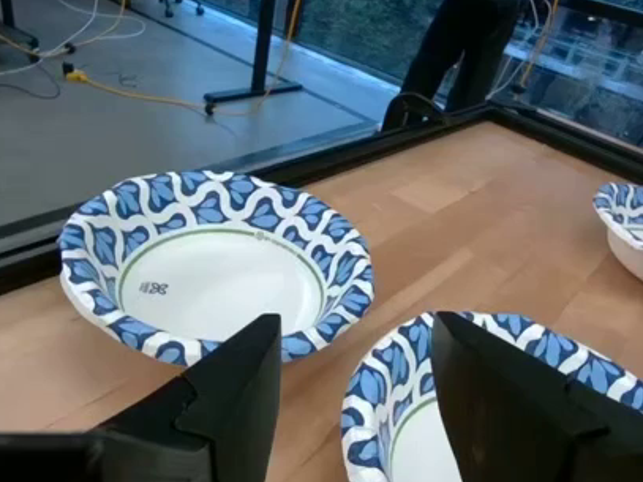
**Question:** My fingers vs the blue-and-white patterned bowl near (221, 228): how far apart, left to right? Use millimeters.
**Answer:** 76 millimeters to the left to line up with the blue-and-white patterned bowl near (221, 228).

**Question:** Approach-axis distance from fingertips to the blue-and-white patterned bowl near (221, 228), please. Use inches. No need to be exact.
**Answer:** Something like 10 inches.

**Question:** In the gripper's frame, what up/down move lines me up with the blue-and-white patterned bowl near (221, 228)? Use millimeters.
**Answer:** The gripper's vertical error to the blue-and-white patterned bowl near (221, 228), expressed in its own frame, is 55 millimeters down.

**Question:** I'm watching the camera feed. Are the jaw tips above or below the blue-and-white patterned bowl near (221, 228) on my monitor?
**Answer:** The jaw tips appear below the blue-and-white patterned bowl near (221, 228) in the picture.

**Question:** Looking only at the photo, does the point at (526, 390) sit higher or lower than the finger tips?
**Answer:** The point at (526, 390) is lower in the photo.

